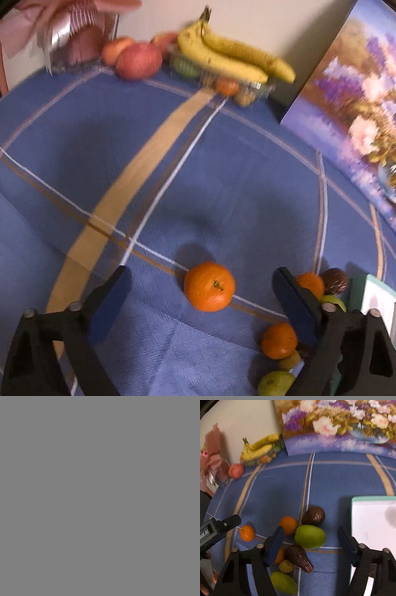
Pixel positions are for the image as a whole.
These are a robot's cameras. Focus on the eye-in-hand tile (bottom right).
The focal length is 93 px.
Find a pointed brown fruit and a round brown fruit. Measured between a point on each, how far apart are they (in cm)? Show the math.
Pointed brown fruit: at (300, 558), depth ≈ 12.2 cm
Round brown fruit: at (313, 515), depth ≈ 15.1 cm
Gap across the image ≈ 6.6 cm
Depth gap = 15.1 − 12.2 = 2.9 cm
Straight-line distance = √(gap across the image² + depth gap²) = √(6.6² + 2.9²) = 7.2 cm
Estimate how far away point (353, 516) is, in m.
0.160
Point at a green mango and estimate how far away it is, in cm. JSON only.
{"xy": [310, 536], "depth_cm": 13.0}
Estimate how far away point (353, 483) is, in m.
0.195
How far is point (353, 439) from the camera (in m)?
0.226
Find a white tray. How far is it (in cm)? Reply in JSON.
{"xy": [389, 498], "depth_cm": 13.8}
